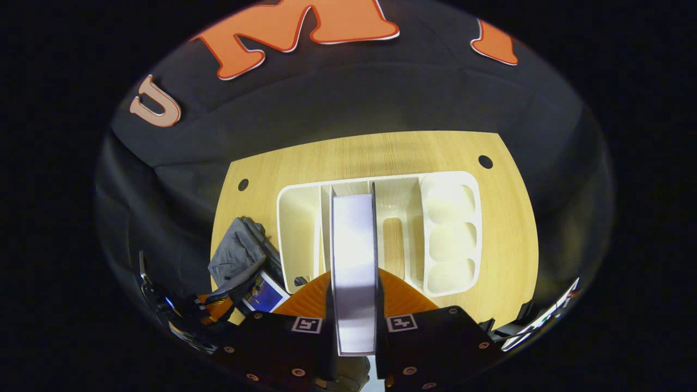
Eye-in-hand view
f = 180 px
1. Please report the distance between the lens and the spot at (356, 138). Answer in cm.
55.4 centimetres
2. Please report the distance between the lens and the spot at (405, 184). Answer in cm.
28.7 centimetres
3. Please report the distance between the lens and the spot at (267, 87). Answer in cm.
28.2 centimetres
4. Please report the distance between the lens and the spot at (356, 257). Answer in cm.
12.0 centimetres
